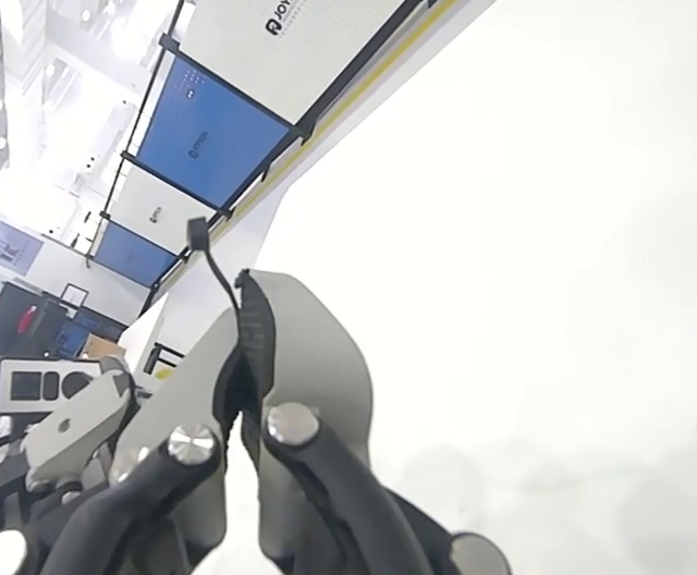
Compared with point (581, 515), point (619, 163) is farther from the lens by 71 mm.
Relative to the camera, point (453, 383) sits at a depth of 288 mm.
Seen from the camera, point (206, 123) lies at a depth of 3077 mm.
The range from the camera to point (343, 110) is 2738 mm.
